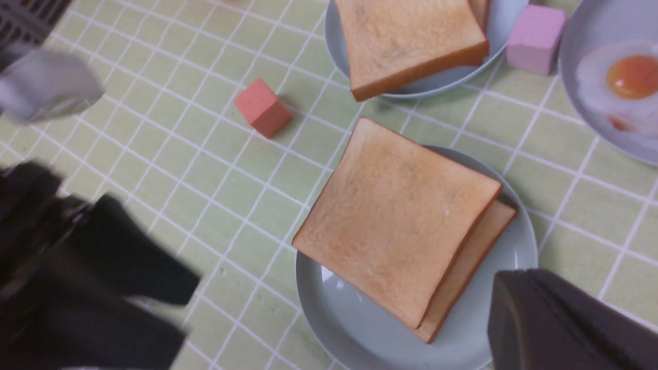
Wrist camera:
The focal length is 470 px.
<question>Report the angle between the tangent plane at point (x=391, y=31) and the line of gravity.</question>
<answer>About 89°</answer>
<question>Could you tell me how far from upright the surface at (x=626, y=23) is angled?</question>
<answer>About 88°</answer>
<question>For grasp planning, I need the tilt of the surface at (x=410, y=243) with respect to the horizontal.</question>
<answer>About 7°</answer>
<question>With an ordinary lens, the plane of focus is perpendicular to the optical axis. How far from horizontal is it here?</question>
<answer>About 30°</answer>
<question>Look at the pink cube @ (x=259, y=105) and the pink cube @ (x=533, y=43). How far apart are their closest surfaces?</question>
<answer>About 199 millimeters</answer>
